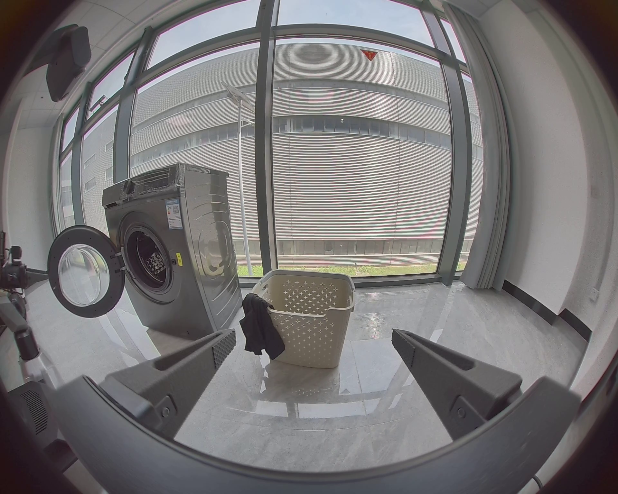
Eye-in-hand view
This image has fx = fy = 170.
Between the point at (438,217) and the point at (196,147), the one lying at greater depth is the point at (438,217).
Between the point at (175,273) and the point at (385,141), the one lying at greater depth is the point at (385,141).
The point at (405,207) and the point at (196,147) are 161 cm apart.
The camera is separated from the point at (404,255) by 125 cm.
